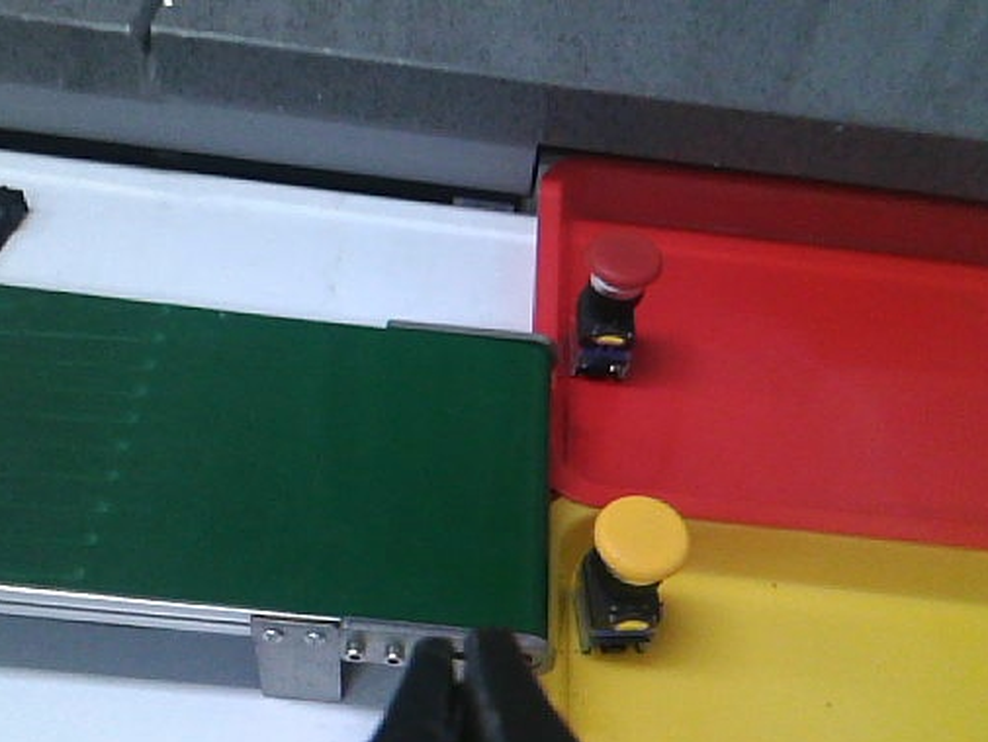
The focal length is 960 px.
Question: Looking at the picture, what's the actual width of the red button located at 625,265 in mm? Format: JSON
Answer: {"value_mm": 34}

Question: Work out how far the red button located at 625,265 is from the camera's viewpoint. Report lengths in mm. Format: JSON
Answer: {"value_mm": 469}

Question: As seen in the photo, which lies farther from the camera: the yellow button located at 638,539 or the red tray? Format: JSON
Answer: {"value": "red tray"}

